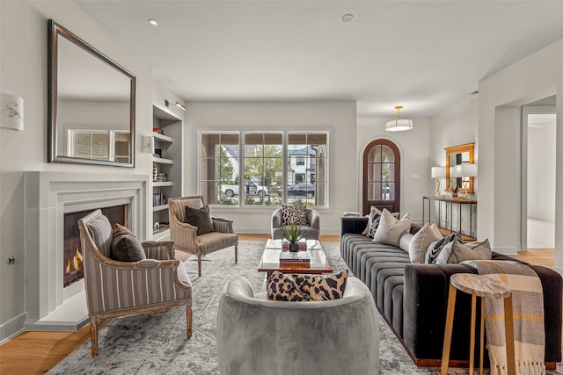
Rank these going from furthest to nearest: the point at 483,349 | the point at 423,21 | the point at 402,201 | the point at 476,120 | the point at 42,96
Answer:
the point at 402,201 → the point at 476,120 → the point at 423,21 → the point at 42,96 → the point at 483,349

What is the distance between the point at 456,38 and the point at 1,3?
430 centimetres

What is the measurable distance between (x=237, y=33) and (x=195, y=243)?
8.27ft

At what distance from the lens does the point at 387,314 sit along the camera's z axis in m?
2.33

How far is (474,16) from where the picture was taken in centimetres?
305

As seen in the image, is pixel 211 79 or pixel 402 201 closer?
pixel 211 79

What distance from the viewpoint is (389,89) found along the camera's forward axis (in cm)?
548

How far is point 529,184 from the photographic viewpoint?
8.03 m

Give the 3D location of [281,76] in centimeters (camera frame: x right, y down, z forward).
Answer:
(1, -177, 481)

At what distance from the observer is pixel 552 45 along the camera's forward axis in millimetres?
3709

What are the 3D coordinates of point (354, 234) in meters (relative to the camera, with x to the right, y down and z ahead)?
(1.00, 0.64, 4.18)

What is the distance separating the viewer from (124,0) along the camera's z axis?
2.84 metres

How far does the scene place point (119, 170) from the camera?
3709 mm

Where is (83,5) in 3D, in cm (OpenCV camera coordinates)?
(-195, -179, 297)

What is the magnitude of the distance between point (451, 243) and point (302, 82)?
12.4 ft

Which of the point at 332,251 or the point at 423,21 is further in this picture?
the point at 332,251

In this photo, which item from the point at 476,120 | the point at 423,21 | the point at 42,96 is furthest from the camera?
the point at 476,120

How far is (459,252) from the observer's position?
2.05 metres

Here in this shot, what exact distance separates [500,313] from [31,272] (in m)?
3.29

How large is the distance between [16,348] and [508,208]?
20.0 ft

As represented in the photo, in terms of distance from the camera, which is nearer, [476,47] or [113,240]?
[113,240]

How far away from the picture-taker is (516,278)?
1.75 metres

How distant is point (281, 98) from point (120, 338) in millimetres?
4987
